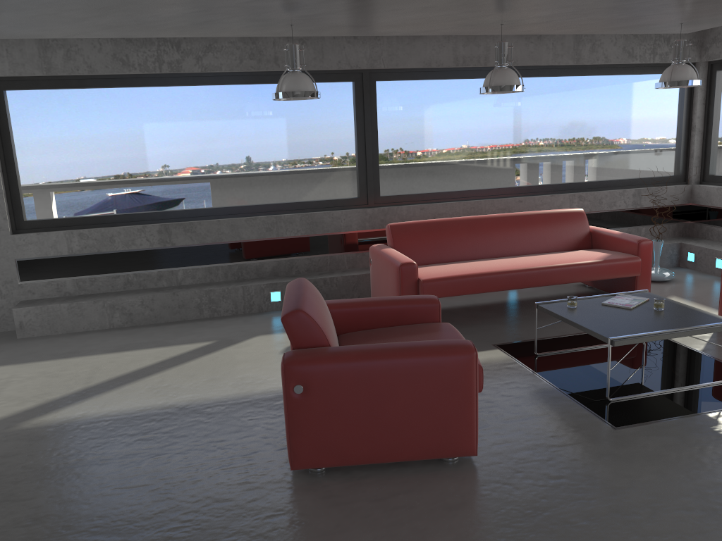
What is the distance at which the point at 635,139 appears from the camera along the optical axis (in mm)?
7797

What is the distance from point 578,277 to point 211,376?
3425 millimetres

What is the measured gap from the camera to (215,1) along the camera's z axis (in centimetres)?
394

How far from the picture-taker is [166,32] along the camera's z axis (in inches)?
196

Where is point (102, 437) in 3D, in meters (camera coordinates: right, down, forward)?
(-1.61, 1.05, 3.90)

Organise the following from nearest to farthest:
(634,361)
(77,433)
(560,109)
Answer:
(77,433), (634,361), (560,109)

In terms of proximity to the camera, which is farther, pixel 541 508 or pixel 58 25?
pixel 58 25

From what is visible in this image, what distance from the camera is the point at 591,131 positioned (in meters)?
7.63

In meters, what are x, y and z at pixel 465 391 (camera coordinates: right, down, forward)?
(0.55, 0.64, 3.30)

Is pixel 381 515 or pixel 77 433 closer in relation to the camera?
pixel 381 515

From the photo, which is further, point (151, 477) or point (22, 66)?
point (22, 66)

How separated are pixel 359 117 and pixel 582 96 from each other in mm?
2784

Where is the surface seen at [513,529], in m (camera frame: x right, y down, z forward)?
(0.69, 1.17, 2.83)

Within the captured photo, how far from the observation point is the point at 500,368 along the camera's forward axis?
186 inches

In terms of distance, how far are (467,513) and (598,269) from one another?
11.7ft

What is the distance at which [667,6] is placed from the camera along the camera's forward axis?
4.84m

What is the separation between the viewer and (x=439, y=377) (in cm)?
327

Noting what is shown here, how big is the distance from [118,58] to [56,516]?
14.8 ft

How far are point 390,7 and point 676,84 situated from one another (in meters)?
2.97

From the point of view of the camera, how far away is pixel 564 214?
22.1ft

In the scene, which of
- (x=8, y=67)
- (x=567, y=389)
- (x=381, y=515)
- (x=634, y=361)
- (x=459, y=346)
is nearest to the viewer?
(x=381, y=515)

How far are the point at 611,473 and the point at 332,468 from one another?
4.82 ft

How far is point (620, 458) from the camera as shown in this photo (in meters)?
3.39
